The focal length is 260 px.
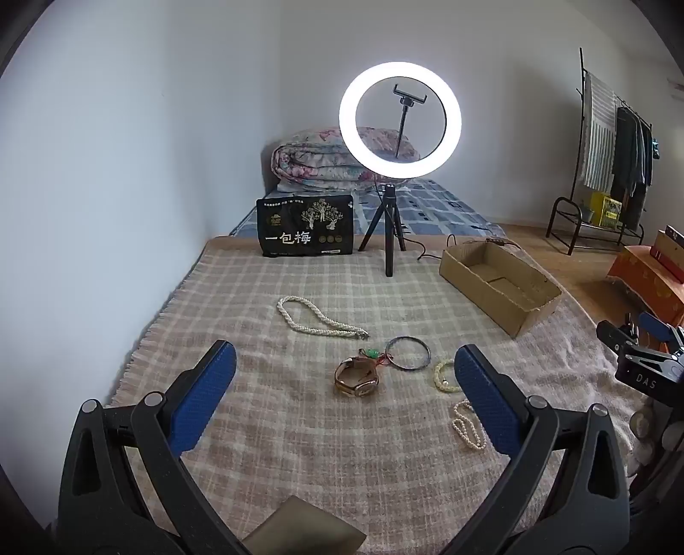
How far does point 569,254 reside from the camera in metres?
1.44

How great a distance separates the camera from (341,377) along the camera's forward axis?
1.141 feet

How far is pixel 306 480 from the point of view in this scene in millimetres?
218

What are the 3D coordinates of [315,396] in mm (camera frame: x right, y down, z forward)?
(-36, 168, 319)

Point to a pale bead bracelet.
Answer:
(444, 376)

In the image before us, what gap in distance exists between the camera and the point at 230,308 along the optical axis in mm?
467

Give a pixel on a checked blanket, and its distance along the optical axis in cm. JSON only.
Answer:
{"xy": [299, 448], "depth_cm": 25.4}

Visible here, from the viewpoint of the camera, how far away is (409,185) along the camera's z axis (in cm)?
147.7

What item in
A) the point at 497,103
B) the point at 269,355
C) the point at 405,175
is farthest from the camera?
the point at 497,103

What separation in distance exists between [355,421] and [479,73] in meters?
2.10

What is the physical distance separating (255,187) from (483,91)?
5.515 feet

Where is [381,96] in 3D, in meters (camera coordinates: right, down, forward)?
(0.251, -1.135, 1.440)

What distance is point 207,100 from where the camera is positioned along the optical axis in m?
0.56

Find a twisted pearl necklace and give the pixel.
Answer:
[313,321]

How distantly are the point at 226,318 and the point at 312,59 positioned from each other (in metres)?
1.68

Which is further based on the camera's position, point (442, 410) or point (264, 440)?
point (442, 410)

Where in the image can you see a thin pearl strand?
(467,426)

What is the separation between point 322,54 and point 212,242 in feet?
4.79

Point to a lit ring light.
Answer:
[400, 120]

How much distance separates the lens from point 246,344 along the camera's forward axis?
0.39 metres

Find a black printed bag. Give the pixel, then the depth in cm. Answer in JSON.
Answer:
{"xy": [305, 226], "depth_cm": 62.7}

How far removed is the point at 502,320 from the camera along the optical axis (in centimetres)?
41.3

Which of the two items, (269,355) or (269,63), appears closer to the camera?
(269,355)
